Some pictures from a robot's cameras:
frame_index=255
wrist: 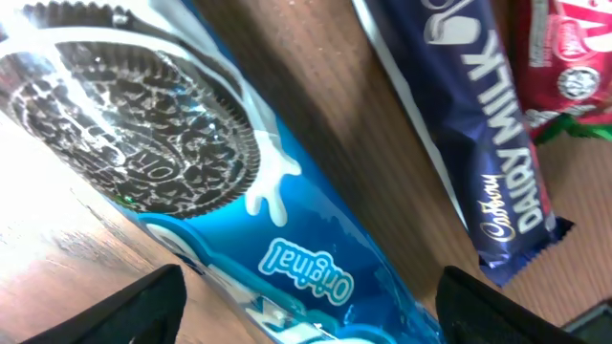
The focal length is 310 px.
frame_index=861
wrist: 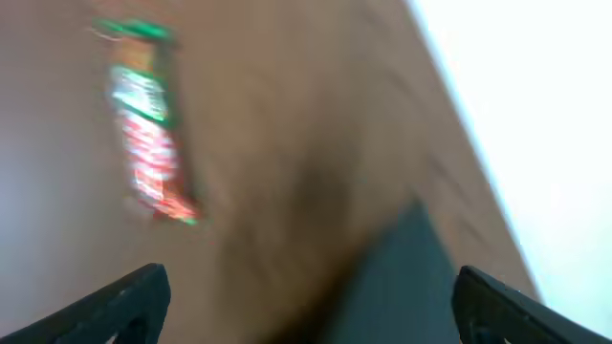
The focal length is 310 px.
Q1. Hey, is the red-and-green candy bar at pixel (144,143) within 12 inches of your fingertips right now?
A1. Yep

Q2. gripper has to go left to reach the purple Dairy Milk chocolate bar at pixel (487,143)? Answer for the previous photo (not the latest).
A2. Nope

